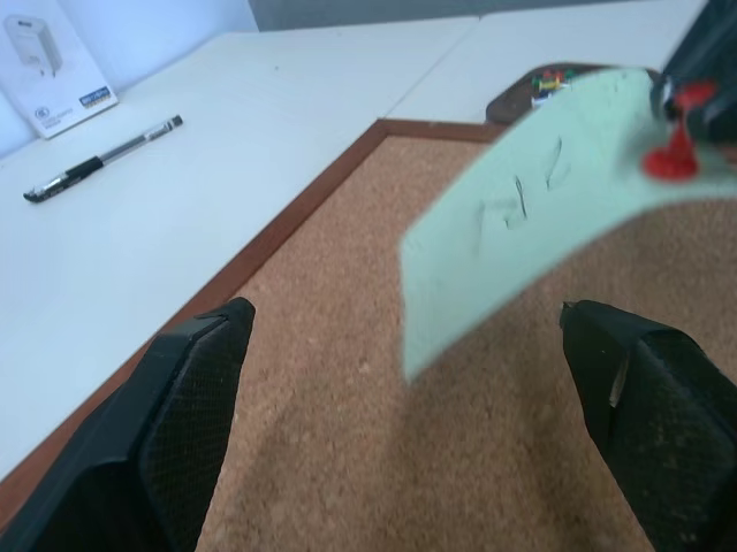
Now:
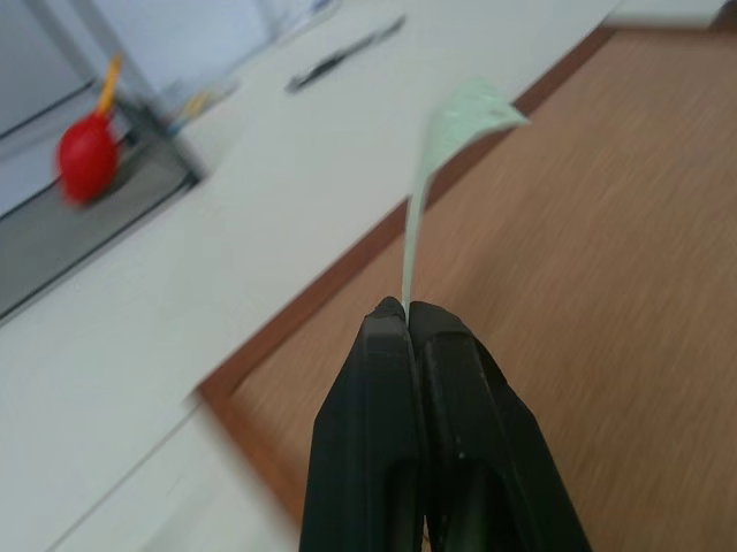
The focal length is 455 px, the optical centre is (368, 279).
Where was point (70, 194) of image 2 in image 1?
out of view
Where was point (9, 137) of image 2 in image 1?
out of view
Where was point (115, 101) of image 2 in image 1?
out of view
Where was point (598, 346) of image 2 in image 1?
out of view
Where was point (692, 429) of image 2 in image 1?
out of view
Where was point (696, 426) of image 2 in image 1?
out of view
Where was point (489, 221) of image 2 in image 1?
hidden
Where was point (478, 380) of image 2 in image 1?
on the gripper
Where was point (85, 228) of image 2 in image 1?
out of view
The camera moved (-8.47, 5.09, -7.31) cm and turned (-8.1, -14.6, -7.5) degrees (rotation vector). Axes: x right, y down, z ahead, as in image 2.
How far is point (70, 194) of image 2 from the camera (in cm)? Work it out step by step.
In image 1: out of view, so can't triangulate
Depth by eye ≈ 42.7 cm
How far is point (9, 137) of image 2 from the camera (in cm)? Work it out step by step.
In image 1: out of view, so can't triangulate
Depth by eye ≈ 45.3 cm
